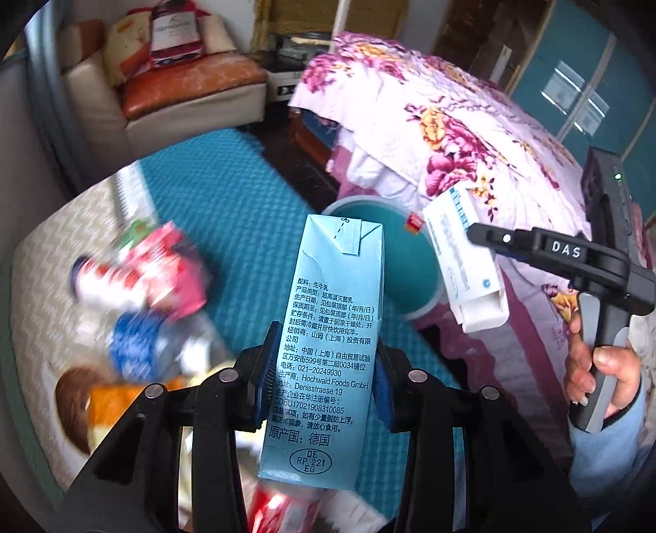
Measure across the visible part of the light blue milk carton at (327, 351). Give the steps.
Real span ≈ 3.8 cm
Endpoints: (280, 344), (374, 359)
Apparent span = sqrt((374 - 280)^2 + (359 - 344)^2) = 95 px
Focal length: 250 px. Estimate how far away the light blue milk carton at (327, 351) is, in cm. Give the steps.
Distance from the camera = focal length * real span / apparent span = 250 * 3.8 / 95 = 10.0 cm
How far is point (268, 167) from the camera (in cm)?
35.9
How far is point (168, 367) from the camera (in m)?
0.165
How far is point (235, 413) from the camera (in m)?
0.065
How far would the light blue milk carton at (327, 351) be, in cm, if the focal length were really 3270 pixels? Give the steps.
Distance from the camera = focal length * real span / apparent span = 3270 * 3.8 / 95 = 130.8 cm
